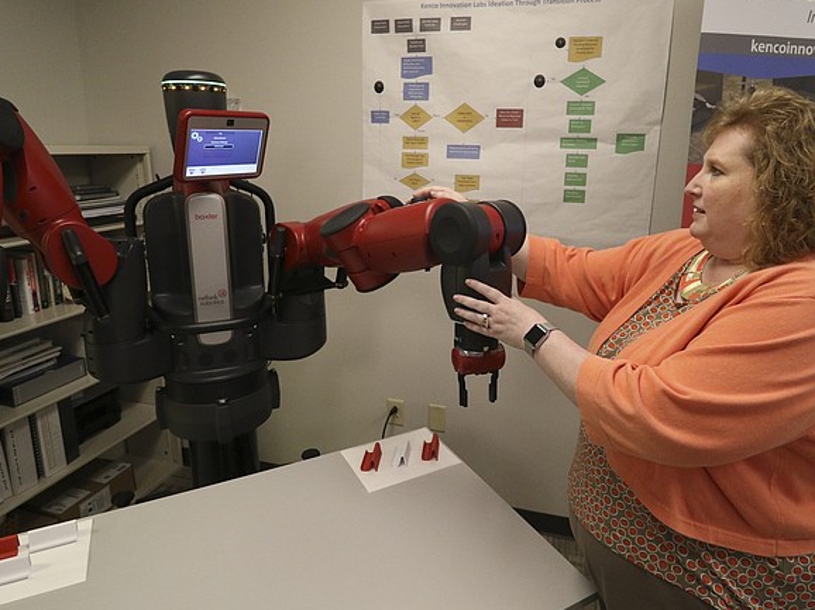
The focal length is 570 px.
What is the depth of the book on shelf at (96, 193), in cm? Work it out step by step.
Edges: (73, 195), (119, 192)
Actual size ≈ 17.0 cm
Apparent size = √((119 − 73)² + (195 − 192)²) = 46 px
Depth = focal length × actual size ÷ apparent size = 570 × 17.0 ÷ 46 = 210.7 cm
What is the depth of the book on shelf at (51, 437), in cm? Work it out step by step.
Edges: (42, 410), (54, 474)
Actual size ≈ 23.4 cm
Apparent size = √((54 − 42)² + (474 − 410)²) = 65 px
Depth = focal length × actual size ÷ apparent size = 570 × 23.4 ÷ 65 = 205.2 cm
